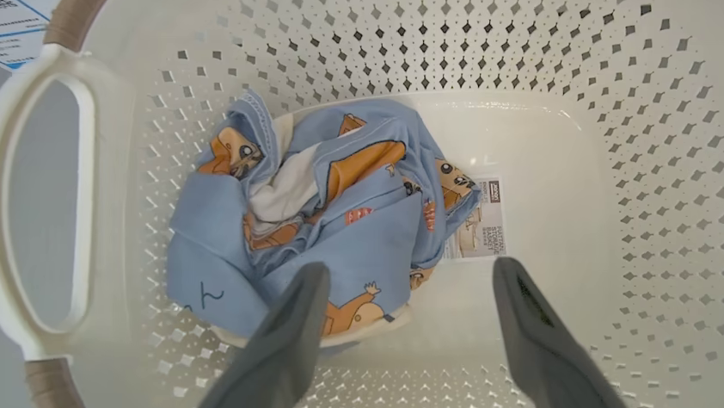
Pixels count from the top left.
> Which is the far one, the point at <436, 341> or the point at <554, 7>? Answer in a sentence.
Between the point at <554, 7> and the point at <436, 341>, the one that lies farther from the camera is the point at <436, 341>.
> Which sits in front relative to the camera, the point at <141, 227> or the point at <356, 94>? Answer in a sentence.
Of the point at <141, 227> and the point at <356, 94>, the one in front from the camera's view is the point at <141, 227>.
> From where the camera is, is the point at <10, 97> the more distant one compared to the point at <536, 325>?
yes
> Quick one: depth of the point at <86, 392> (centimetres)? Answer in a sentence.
The distance from the camera to the point at <86, 392> is 16.1 cm.
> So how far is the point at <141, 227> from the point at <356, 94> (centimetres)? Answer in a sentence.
As the crow flies, the point at <141, 227> to the point at <356, 94> is 14.4 cm.
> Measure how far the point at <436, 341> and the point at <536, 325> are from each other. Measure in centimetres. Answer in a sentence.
The segment joining the point at <436, 341> and the point at <536, 325> has a length of 19.2 cm.
